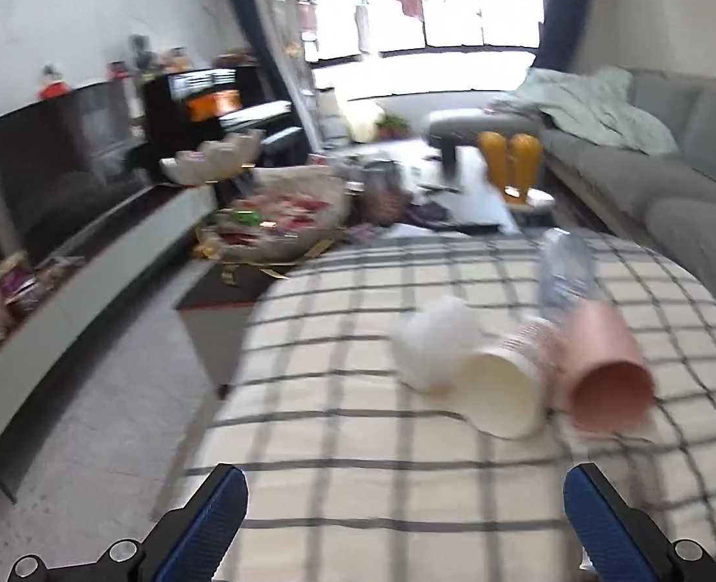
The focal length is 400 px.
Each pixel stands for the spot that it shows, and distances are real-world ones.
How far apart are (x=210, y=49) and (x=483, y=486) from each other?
366.4 centimetres

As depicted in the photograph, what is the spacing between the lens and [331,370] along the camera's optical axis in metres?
0.375

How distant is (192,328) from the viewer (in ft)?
2.544

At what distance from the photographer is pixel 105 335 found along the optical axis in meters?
1.592

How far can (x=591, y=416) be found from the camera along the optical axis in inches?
10.23

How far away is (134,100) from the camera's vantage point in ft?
6.402

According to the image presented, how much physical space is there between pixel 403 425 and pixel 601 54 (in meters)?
3.627

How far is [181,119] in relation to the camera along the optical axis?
83.47 inches

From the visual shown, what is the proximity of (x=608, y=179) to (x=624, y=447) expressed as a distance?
4.435 ft

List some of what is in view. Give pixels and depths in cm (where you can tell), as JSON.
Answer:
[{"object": "cloth", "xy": [378, 500], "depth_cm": 24.9}, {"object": "white cup", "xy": [433, 337], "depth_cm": 31.1}, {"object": "pink cup", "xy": [602, 369]}, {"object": "low cabinet", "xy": [51, 318]}, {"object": "checked paper cup", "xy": [508, 385], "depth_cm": 25.8}]

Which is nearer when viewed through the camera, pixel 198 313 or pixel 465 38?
pixel 198 313

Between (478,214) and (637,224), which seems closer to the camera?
(478,214)

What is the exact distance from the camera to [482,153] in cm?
135.6

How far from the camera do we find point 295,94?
3.134 m

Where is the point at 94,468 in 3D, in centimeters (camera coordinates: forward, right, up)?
(93.2, -81.9, -48.3)

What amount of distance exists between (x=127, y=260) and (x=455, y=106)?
397.9 centimetres

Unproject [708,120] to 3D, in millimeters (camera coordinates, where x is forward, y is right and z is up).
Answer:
(1196, 1545, 895)
